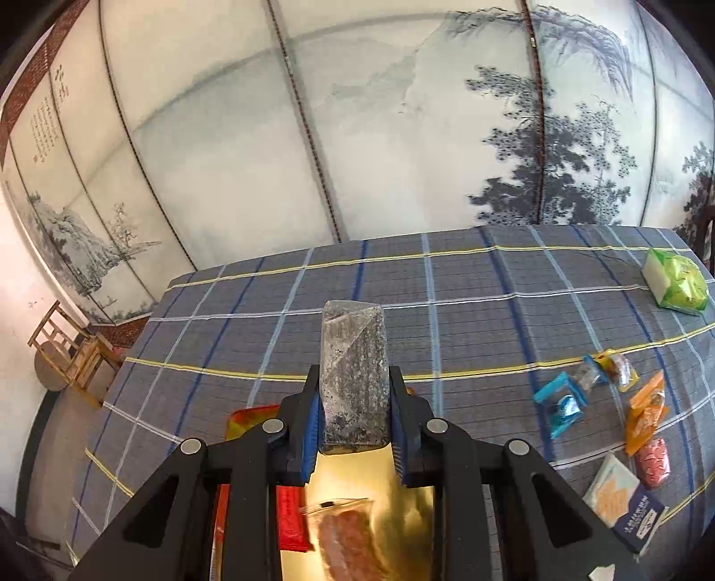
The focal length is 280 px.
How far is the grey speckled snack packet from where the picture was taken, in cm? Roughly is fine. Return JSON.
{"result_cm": 11}
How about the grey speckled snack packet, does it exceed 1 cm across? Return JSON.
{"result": true}
